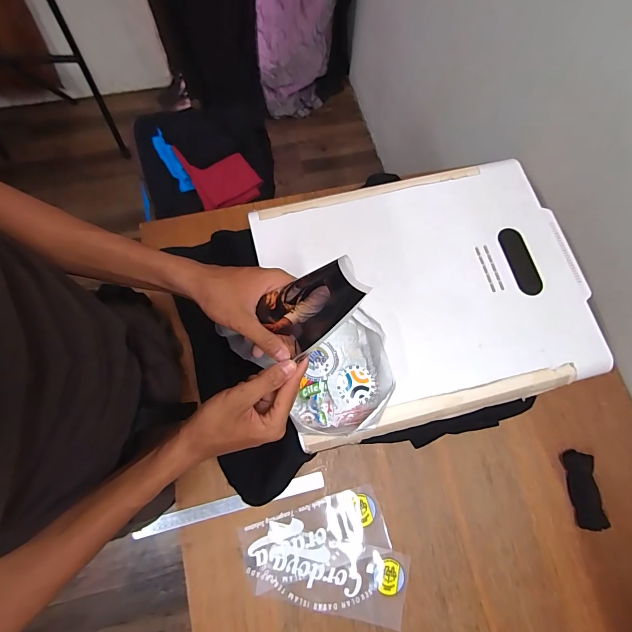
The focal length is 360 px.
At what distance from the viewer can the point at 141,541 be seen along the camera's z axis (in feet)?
4.278

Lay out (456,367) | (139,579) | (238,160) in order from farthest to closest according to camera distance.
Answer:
(139,579)
(238,160)
(456,367)

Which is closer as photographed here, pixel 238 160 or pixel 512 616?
pixel 512 616

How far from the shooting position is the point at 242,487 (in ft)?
2.051

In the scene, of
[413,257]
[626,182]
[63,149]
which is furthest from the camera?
[63,149]

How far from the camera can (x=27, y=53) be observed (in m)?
1.445

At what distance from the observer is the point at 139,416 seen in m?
0.419

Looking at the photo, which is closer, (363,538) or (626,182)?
(363,538)

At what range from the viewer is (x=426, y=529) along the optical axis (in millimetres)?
641

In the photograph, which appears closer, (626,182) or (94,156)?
(626,182)

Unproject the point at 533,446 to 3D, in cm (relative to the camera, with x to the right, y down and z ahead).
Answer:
(41.6, 25.0, 69.7)

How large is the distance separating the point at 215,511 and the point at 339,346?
375mm

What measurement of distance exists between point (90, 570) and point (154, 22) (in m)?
2.193

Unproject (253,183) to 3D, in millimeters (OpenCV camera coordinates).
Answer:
(-178, -379, 1036)

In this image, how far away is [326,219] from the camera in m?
0.620

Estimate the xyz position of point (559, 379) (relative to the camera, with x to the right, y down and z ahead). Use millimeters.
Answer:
(376, 98, 563)

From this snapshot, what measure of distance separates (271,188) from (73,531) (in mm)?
917

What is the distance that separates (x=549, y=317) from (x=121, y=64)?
2.107 metres

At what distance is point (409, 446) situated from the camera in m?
0.678

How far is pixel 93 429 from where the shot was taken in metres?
0.322

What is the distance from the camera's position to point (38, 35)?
148.1 centimetres

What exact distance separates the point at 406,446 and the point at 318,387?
0.270 m

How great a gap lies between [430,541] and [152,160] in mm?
1183
